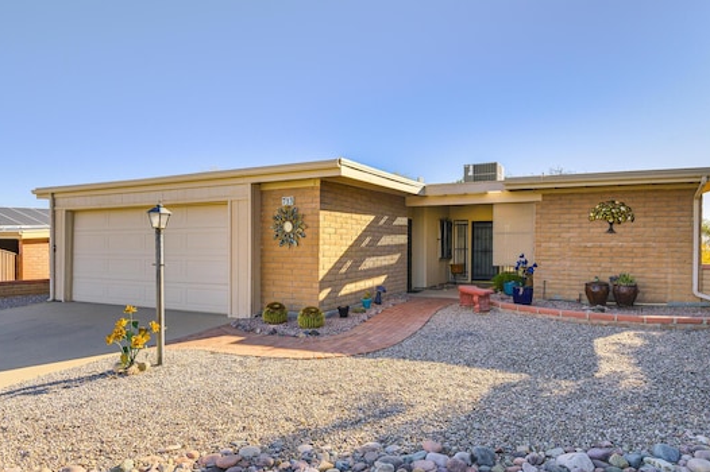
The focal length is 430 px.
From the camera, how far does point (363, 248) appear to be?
32.0 feet

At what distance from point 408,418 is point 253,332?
4.67 meters

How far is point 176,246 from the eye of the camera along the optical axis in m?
9.98

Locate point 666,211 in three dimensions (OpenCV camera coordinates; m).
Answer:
(6.64, -0.53, 8.69)

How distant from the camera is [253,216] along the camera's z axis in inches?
344

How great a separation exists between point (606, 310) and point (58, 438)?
28.5ft

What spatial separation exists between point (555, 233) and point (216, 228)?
25.2 feet

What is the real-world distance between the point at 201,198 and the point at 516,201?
7.26m

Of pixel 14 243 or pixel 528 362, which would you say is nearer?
pixel 528 362

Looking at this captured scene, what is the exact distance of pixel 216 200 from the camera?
360 inches

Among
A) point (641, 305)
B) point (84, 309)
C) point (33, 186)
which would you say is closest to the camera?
point (641, 305)

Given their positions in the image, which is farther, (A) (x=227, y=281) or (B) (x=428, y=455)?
(A) (x=227, y=281)

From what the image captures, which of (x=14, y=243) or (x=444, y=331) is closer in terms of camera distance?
(x=444, y=331)

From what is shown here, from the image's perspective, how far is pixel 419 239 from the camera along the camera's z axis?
497 inches

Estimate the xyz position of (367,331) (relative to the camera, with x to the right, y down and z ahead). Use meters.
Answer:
(0.24, 1.69, 7.46)

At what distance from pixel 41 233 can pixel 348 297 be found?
44.5 feet

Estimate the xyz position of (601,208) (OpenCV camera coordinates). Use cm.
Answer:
(551, -61, 919)

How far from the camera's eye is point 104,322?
8.73 m

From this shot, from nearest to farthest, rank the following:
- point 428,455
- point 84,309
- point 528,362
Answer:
point 428,455 → point 528,362 → point 84,309

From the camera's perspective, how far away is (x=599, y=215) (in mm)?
9192

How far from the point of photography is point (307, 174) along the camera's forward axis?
317 inches

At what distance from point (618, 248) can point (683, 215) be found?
4.55 feet

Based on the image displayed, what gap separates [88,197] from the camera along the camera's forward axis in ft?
36.7
